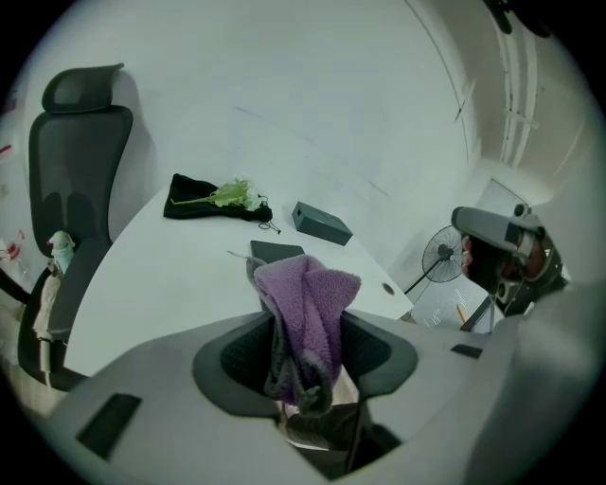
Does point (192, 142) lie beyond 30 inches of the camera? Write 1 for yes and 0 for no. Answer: 0
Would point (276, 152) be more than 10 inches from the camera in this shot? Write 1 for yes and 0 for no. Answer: 1
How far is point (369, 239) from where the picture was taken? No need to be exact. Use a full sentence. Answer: The depth of point (369, 239) is 44 inches.
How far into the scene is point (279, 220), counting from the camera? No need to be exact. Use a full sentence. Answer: The image puts point (279, 220) at a depth of 21 inches.
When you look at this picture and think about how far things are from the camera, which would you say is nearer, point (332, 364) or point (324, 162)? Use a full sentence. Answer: When point (332, 364) and point (324, 162) are compared by distance to the camera, the closer is point (332, 364).
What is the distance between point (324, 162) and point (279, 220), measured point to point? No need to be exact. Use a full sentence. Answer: The direct distance between point (324, 162) and point (279, 220) works out to 13 inches.
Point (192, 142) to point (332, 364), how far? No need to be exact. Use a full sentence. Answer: The straight-line distance between point (192, 142) and point (332, 364) is 26 inches.
